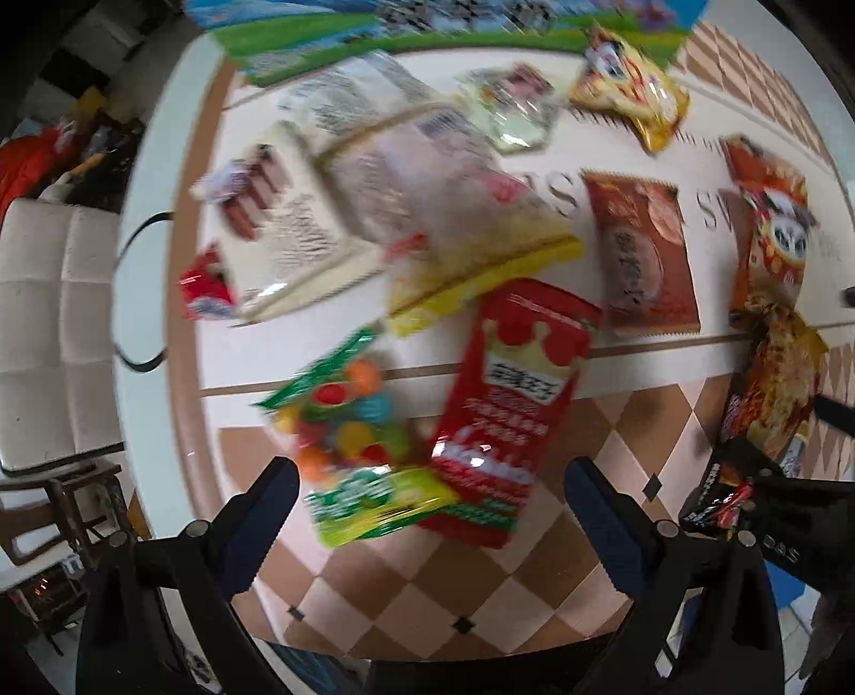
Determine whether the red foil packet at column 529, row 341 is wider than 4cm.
Yes.

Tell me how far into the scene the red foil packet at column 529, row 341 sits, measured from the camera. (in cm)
14.9cm.

